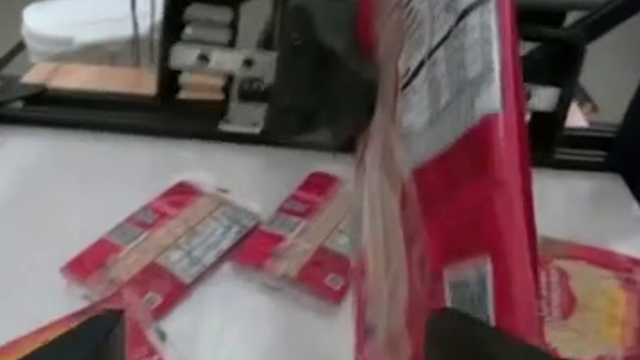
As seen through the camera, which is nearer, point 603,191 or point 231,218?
point 231,218

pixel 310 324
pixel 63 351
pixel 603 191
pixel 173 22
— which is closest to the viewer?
pixel 63 351

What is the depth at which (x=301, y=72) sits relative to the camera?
244 mm

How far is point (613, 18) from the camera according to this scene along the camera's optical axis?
0.606 m

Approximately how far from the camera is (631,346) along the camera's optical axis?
46.2 cm

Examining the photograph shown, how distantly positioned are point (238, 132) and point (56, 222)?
0.232m

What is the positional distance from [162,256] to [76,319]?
0.097 m

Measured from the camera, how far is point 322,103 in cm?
22.6

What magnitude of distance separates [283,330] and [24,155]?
380 mm

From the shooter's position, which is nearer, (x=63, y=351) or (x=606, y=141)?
(x=63, y=351)

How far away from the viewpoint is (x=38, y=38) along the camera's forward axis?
1454 mm

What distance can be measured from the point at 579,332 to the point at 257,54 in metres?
0.349

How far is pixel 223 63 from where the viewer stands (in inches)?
10.51

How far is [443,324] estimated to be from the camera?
0.102 m

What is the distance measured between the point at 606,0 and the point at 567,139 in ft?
0.536

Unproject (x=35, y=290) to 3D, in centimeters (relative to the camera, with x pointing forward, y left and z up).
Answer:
(46.2, 24.4, -9.4)

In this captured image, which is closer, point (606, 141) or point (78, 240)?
point (78, 240)

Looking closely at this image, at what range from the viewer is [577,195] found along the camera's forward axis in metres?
0.649

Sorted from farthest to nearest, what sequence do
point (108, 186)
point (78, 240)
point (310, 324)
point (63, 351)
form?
point (108, 186) > point (78, 240) > point (310, 324) > point (63, 351)

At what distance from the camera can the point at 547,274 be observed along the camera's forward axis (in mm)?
520

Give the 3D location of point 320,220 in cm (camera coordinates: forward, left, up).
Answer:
(55.8, 0.1, -3.9)

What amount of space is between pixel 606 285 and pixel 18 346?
471 millimetres

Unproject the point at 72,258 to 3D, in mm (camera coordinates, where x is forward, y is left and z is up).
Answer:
(500, 224, -70)
